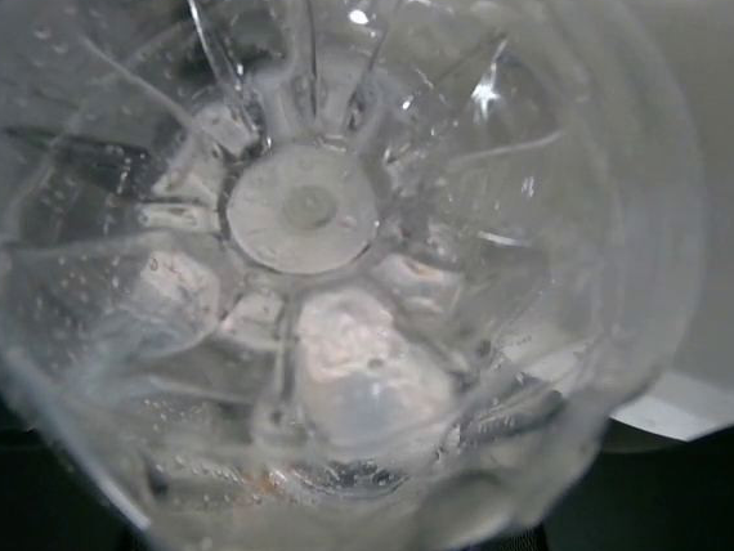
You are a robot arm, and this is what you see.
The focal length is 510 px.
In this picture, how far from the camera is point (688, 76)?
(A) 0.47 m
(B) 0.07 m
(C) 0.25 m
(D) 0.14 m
(B)
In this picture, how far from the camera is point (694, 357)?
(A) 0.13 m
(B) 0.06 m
(A)
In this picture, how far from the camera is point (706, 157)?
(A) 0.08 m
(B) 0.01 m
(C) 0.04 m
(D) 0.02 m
(A)
